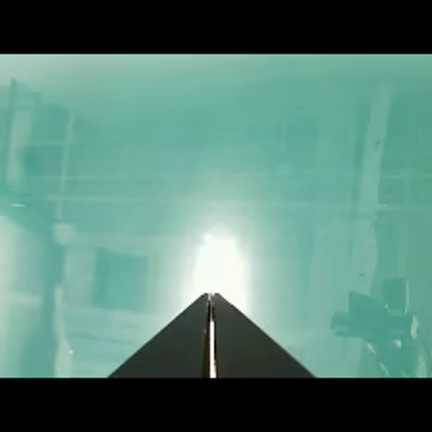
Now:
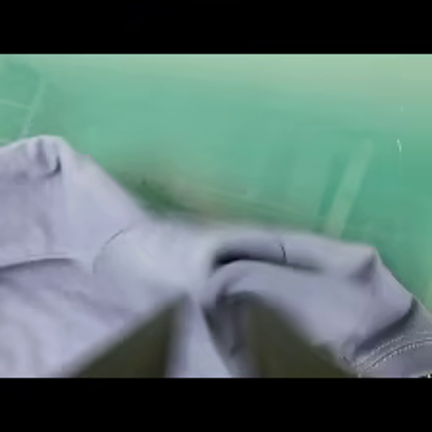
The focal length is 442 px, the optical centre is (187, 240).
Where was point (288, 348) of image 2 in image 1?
on the gripper
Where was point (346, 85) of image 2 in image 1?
out of view
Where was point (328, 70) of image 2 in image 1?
out of view
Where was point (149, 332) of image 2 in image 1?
on the gripper
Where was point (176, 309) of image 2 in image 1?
on the gripper
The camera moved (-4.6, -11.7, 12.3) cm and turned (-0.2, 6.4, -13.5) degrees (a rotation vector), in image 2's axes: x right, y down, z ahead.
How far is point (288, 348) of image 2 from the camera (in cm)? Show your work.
Same point in image 1: it moves with the camera, so can't triangulate
Estimated depth ≈ 11.9 cm
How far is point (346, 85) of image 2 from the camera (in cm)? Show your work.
Same point in image 1: out of view, so can't triangulate
Estimated depth ≈ 37.5 cm
